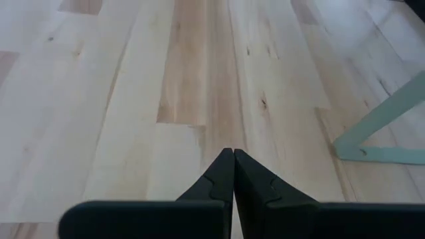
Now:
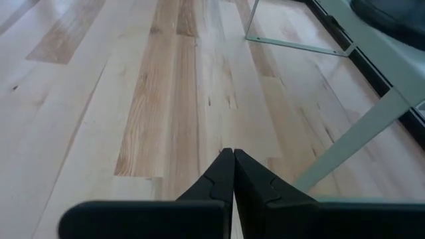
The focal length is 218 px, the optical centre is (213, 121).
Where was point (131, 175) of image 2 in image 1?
[174, 122]
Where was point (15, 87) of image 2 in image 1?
[51, 39]
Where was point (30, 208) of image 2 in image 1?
[82, 151]
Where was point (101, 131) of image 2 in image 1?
[139, 81]
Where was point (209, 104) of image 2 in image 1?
[248, 53]
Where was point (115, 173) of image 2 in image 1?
[157, 120]
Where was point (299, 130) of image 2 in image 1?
[348, 81]
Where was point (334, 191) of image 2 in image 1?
[390, 144]
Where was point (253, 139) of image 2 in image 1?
[298, 89]
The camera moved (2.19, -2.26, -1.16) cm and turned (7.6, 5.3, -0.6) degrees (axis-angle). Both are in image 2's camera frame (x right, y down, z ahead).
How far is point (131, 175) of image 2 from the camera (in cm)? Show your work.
Match in image 1: (174, 122)
Lens distortion: small
With the camera's turn undone = (174, 122) rotated by (-7.6, -5.3, 0.6) degrees = (152, 151)
Shift in y = 151 - 175 = -24 px
Pixels from centre = 151 - 121 = 30 px
Depth = (focal length × move down - pixels from centre × move ahead) / shift = (218 × (-2.26) - 30 × (-1.16)) / (-24) = (-492.68 - (-34.8)) / (-24) = -457.88 / (-24) = 19.1 cm
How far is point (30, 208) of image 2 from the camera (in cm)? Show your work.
Match in image 1: (82, 151)
Lens distortion: small
With the camera's turn undone = (82, 151) rotated by (-7.6, -5.3, 0.6) degrees = (48, 183)
Shift in y = 183 - 208 = -25 px
Pixels from centre = 183 - 121 = 62 px
Depth = (focal length × move down - pixels from centre × move ahead) / shift = (218 × (-2.26) - 62 × (-1.16)) / (-25) = (-492.68 - (-71.92)) / (-25) = -420.76 / (-25) = 16.8 cm
